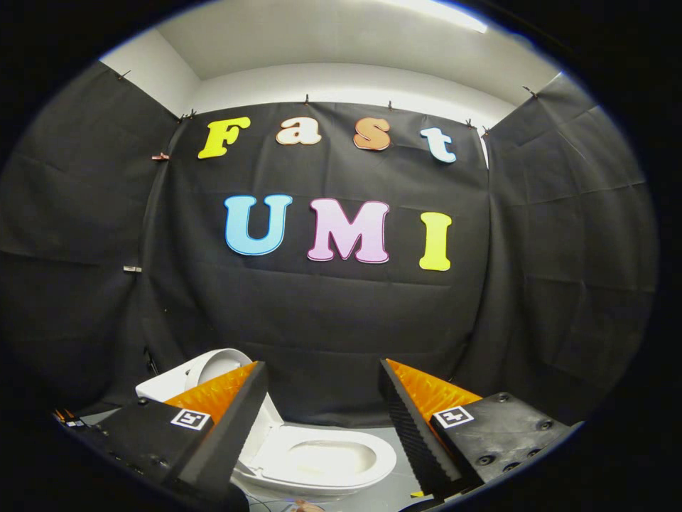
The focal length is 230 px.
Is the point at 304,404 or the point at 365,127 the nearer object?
the point at 304,404

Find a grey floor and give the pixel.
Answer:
(391, 491)

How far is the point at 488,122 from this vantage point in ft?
4.034

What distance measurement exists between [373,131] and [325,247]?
2.761ft

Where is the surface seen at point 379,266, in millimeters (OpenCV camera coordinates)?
(169, 50, 1004)

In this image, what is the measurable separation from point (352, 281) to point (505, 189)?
100.6cm

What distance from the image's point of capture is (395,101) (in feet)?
4.085

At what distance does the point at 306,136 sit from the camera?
113.6cm

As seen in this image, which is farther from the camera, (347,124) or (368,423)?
(347,124)

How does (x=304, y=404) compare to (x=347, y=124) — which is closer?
(x=304, y=404)

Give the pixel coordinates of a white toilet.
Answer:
(320,462)

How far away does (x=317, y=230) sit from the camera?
1.028m

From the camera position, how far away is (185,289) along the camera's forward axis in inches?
38.02

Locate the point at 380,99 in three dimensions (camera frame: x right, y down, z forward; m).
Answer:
(0.293, -1.248, 1.245)

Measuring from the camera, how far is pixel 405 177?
1.098m

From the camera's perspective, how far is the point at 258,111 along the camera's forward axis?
1173mm

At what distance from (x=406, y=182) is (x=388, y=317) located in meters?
0.751

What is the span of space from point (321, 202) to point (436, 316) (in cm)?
80.4

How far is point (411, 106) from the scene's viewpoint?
1.241m
